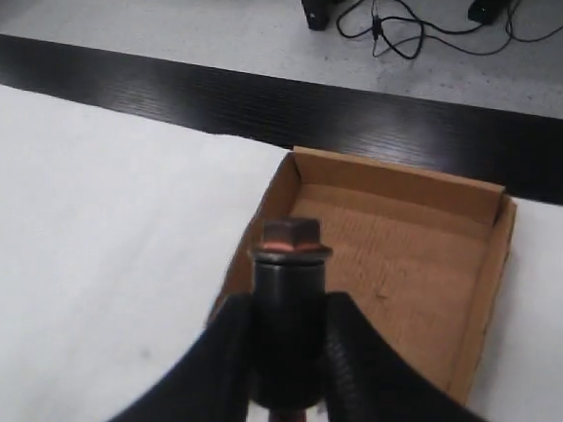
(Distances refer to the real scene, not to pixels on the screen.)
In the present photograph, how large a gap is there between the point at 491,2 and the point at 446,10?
0.360 feet

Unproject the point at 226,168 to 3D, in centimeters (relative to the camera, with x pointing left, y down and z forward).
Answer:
(4.2, -3.3, 36.9)

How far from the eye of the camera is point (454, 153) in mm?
325

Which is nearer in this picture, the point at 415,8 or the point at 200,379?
the point at 200,379

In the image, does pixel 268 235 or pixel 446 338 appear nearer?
pixel 268 235

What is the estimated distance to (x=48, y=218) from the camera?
0.393 meters

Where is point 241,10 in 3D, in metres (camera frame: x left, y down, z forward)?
(0.123, -0.617, 1.457)

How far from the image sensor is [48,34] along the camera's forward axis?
165.4 centimetres

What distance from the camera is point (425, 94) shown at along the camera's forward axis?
1168mm

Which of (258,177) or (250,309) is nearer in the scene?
(250,309)

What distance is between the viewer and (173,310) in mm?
332

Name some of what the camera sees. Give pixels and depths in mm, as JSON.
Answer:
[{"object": "black sleeve", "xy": [288, 307], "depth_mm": 105}]

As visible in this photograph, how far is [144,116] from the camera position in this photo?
41.4 cm

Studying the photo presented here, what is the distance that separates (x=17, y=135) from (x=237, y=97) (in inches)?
8.41

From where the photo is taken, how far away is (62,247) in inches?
14.88

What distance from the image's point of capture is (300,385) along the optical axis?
106 mm

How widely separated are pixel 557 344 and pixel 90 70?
1.440 feet

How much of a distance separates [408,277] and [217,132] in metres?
0.190
